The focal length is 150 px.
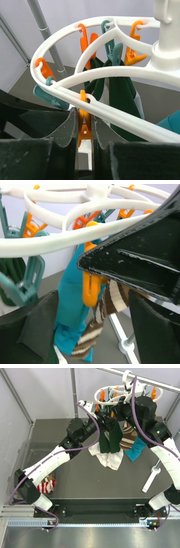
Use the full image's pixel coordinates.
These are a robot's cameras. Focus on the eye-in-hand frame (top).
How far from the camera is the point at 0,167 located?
0.030 m

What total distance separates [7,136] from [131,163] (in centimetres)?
18.0

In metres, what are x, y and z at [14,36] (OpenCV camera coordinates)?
(-0.403, -0.283, 0.780)

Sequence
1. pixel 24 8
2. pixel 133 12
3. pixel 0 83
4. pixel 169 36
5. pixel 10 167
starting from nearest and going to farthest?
pixel 10 167, pixel 169 36, pixel 133 12, pixel 24 8, pixel 0 83

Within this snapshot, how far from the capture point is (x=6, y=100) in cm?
16.5

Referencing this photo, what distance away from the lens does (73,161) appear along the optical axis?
52 millimetres

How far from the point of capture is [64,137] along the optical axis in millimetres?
77

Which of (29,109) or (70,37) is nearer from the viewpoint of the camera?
(29,109)

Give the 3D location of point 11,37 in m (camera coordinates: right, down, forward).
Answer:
(-0.414, -0.277, 0.774)

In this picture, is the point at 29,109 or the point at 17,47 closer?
the point at 29,109

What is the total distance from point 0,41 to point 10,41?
0.186 ft

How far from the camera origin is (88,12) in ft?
1.630

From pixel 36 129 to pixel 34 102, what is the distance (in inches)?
23.01

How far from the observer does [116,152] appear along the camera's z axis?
33mm

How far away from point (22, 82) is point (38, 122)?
28.33 inches

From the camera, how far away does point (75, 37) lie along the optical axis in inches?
24.86

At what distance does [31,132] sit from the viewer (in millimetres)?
189
